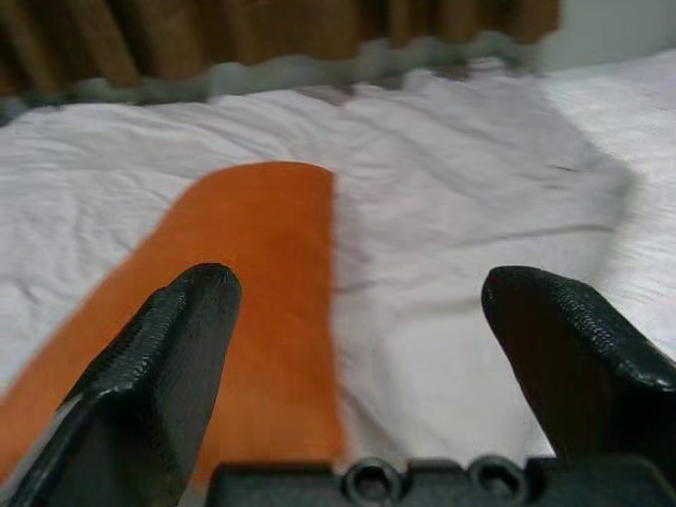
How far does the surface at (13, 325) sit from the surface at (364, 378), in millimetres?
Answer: 432 millimetres
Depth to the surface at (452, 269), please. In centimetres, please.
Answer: 45 centimetres
